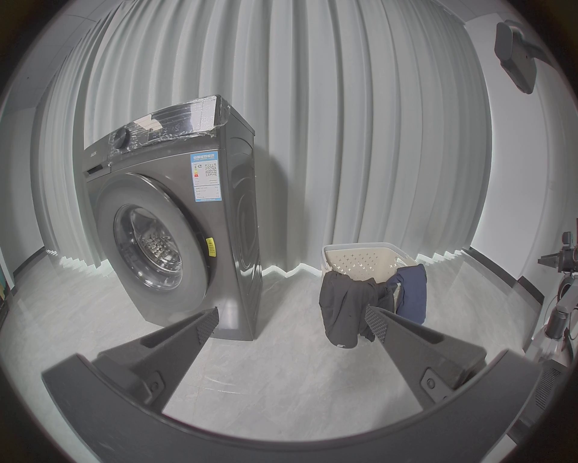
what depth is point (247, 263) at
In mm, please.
546

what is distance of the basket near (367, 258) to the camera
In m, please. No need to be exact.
0.71

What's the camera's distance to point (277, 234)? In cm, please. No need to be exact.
98

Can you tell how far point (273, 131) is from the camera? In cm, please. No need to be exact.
75

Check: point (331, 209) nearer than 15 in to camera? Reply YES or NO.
NO

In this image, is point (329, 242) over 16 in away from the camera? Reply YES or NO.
YES

